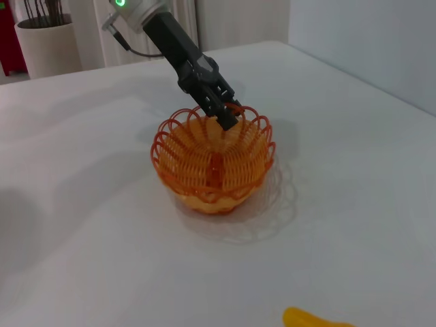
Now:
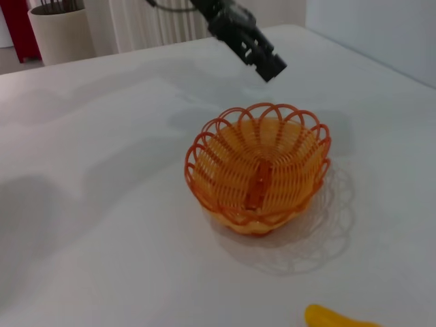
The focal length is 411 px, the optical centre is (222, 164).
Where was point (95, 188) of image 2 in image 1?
[79, 197]
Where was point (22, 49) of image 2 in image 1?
[8, 62]
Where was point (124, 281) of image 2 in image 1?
[106, 287]
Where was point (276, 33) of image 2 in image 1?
[259, 49]
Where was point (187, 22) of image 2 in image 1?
hidden
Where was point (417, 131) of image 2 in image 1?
[392, 143]
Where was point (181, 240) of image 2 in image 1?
[163, 247]
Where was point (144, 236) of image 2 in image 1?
[126, 243]
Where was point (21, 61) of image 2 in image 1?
[7, 74]
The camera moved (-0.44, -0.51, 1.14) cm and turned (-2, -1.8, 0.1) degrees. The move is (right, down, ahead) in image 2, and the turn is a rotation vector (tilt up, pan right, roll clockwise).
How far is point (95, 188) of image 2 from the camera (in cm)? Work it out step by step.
In image 1: (79, 197)
Lens distortion: small
Without the rotation = (79, 197) rotated by (2, 1.8, -0.1) degrees = (94, 183)
Shift in y = 183 - 188 = -5 px, too small to triangulate
Depth by eye: about 41.6 cm
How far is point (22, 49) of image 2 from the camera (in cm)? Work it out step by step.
In image 1: (8, 62)
Lens distortion: small
Without the rotation = (8, 62) rotated by (2, 1.8, -0.1) degrees = (22, 49)
Shift in x = 22 - 22 = 0 px, too small to triangulate
Depth by eye: about 237.5 cm
